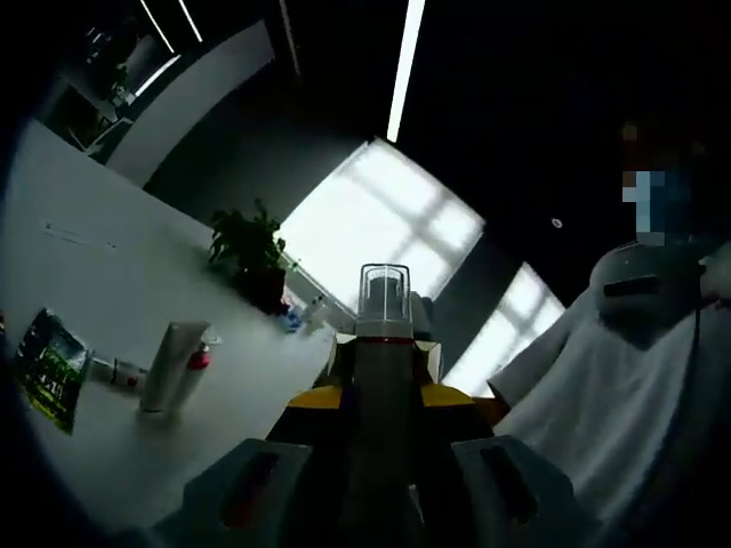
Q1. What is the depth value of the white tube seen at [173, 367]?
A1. Estimated at 185 millimeters.

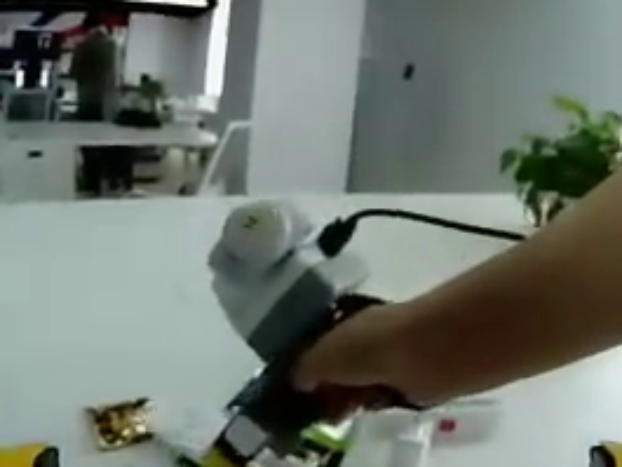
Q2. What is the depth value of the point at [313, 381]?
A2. Estimated at 254 millimeters.

